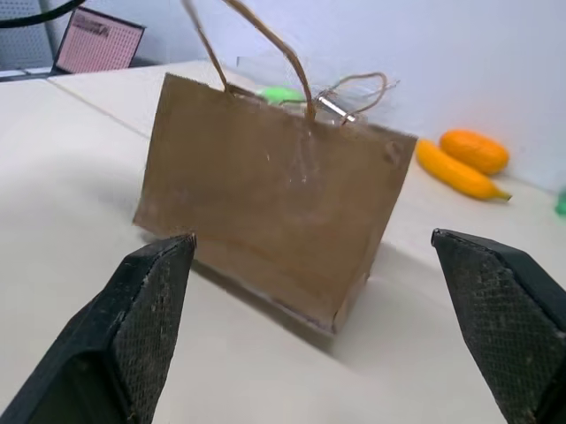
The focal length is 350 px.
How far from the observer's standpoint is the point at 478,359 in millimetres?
80

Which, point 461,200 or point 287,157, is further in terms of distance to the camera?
point 461,200

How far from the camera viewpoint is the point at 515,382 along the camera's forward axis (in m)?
0.067

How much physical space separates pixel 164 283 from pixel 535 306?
7.3cm

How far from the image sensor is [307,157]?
0.237 metres

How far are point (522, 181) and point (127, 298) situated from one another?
0.692 meters

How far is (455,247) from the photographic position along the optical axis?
9.1 centimetres

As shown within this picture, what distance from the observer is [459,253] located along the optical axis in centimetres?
8.9

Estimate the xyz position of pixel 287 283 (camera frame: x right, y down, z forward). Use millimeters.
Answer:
(6, 51, 250)

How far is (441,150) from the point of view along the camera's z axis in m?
0.607

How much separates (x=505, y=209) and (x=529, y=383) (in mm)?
518

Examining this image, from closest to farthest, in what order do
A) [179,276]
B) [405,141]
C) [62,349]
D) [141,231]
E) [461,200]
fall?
[62,349] → [179,276] → [405,141] → [141,231] → [461,200]

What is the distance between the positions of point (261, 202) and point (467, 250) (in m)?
0.179

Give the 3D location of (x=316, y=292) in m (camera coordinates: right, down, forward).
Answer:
(0.025, 0.056, 0.242)

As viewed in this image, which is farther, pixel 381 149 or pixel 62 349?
pixel 381 149

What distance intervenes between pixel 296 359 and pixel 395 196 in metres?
0.130

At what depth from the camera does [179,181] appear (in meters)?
0.282

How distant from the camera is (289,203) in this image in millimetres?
244

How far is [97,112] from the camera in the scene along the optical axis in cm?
52.4

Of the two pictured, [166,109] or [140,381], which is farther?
[166,109]

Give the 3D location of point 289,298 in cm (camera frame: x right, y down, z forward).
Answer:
(0.7, 6.1, 25.0)

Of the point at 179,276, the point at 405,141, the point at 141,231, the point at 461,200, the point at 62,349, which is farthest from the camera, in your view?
the point at 461,200
